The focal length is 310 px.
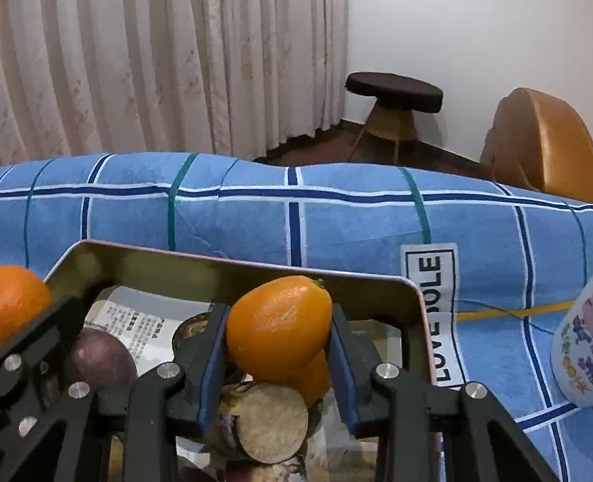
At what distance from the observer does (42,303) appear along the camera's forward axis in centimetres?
9.1

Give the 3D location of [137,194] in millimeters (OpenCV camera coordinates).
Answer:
(-105, -31, 180)

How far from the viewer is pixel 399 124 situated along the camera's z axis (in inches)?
65.46

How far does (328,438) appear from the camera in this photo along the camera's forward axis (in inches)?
4.75

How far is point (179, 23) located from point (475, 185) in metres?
1.195

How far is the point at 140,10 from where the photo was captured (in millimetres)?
759

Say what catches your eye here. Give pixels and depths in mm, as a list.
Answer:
- blue checked cloth [241,210]: 173 mm

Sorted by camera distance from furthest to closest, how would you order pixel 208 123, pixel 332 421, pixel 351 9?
1. pixel 351 9
2. pixel 208 123
3. pixel 332 421

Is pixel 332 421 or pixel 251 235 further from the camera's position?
pixel 251 235

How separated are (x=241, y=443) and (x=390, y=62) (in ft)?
7.744

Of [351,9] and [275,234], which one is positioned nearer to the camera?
[275,234]

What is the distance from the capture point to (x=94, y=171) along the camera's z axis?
0.192 m

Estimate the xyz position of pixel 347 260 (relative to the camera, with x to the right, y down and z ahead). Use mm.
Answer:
(28, 11, 167)

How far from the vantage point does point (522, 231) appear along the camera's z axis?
0.539 feet

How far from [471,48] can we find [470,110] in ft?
1.514

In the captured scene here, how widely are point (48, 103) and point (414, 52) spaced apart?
2.157m

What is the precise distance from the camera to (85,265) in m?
0.157

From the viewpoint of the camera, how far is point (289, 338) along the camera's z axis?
91 mm
